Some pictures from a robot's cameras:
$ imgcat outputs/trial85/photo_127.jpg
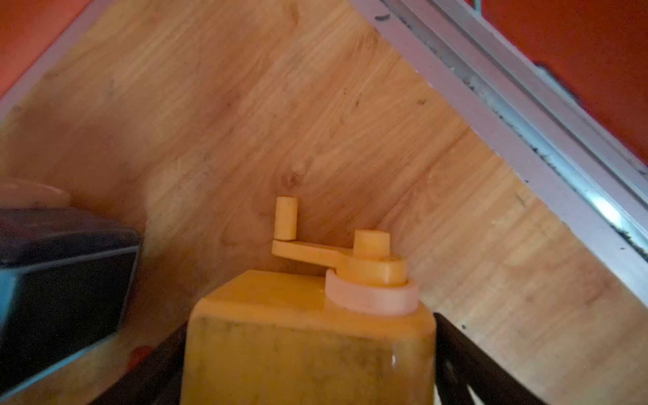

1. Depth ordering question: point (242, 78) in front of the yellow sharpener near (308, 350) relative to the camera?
nope
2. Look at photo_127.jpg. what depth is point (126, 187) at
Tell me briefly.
The depth is 132 millimetres.
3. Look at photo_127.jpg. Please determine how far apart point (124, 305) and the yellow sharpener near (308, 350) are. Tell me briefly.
I'd say 117 millimetres.
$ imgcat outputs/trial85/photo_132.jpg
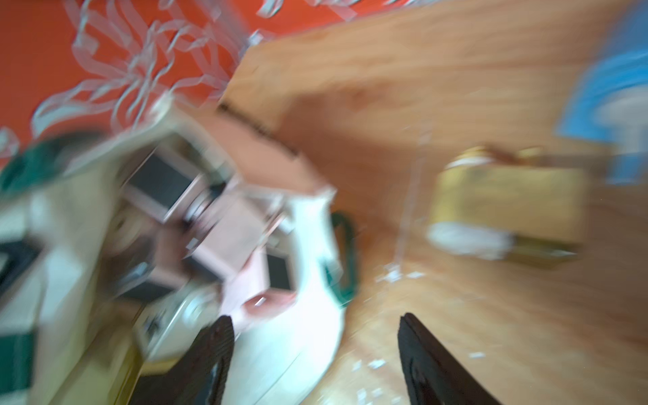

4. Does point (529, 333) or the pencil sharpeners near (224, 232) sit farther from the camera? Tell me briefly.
The pencil sharpeners near (224, 232) is more distant.
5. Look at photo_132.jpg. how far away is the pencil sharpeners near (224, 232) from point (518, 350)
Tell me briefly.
Around 262 millimetres, point to point.
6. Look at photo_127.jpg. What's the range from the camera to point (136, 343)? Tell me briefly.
About 124 millimetres from the camera.
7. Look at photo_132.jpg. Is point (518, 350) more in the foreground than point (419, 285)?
yep
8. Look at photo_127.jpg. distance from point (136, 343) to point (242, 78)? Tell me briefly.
About 150 millimetres, straight-line.
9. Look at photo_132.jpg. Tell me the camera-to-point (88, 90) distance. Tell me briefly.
About 470 millimetres from the camera.
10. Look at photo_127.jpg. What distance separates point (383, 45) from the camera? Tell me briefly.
That's 128 millimetres.
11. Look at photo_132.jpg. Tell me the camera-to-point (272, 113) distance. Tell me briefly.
Roughly 464 millimetres from the viewpoint.
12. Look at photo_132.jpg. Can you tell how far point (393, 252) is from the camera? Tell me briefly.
239 millimetres.
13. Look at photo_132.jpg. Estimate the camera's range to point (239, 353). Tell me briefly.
It's about 278 millimetres away.
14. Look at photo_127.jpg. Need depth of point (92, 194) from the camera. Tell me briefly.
Its depth is about 134 millimetres.
